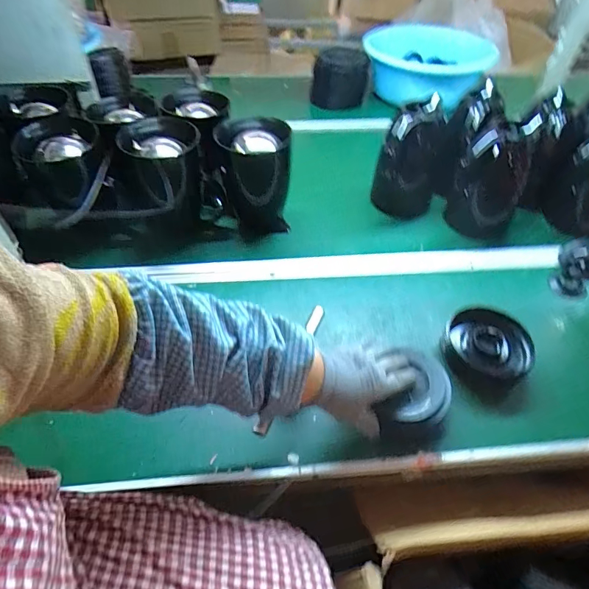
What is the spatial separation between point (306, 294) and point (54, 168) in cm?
47.4

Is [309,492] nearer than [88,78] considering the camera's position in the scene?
Yes

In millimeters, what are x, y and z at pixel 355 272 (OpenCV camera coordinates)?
(109, -39, 734)

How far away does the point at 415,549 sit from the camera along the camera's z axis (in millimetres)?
490

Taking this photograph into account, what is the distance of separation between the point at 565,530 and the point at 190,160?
754mm

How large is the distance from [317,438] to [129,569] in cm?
25.3

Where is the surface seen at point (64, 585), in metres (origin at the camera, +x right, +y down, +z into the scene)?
(-0.146, 0.185, 0.260)

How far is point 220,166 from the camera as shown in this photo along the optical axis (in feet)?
2.353

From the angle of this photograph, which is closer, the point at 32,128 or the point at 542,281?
the point at 32,128

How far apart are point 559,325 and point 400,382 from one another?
0.388 metres

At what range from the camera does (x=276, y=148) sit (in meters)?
0.675

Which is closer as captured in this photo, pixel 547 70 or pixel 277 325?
pixel 277 325

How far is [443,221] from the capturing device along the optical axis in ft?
2.831

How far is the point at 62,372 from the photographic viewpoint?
11.32 inches

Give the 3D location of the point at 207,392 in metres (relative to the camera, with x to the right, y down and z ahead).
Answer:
(-0.079, 0.089, 0.373)

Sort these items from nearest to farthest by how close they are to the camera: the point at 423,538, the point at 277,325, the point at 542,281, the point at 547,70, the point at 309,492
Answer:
the point at 277,325 < the point at 423,538 < the point at 309,492 < the point at 542,281 < the point at 547,70

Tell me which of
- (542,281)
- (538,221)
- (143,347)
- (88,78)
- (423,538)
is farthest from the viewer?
(88,78)

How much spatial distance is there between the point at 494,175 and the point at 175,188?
58.9 centimetres

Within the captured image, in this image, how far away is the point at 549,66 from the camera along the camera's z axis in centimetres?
111.5

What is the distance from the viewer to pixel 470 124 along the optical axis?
78.8 centimetres

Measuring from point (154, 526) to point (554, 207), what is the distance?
0.858 m

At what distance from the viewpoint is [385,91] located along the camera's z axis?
1.254 metres

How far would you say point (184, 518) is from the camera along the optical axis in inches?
15.70
